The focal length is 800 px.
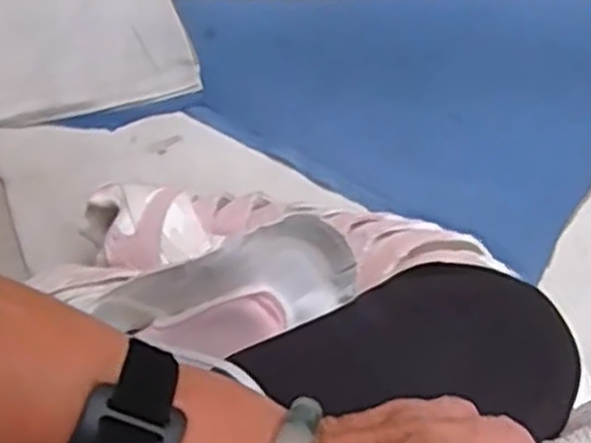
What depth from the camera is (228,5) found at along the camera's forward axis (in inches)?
35.63

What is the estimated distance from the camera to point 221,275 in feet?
1.857

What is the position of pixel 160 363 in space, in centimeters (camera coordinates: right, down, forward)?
(-5.1, 5.4, 32.5)

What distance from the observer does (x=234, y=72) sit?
891 mm

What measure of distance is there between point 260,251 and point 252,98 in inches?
13.96

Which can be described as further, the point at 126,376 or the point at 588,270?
the point at 588,270

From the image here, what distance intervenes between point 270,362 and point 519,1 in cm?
57.7

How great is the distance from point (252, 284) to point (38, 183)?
1.326 feet

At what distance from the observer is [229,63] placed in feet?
2.922

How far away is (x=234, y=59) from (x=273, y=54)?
0.146 ft

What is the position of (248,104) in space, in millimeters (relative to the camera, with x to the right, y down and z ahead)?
(-51, -129, 883)

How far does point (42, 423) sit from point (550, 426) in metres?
0.255

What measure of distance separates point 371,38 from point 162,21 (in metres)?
0.236

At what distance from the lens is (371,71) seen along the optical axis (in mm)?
855

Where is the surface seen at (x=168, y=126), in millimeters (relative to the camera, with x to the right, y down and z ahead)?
(-139, -106, 899)

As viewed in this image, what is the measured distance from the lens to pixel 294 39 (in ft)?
2.870

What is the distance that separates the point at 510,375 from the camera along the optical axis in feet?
1.367

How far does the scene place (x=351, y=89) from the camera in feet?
2.815

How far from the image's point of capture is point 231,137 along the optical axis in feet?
2.910
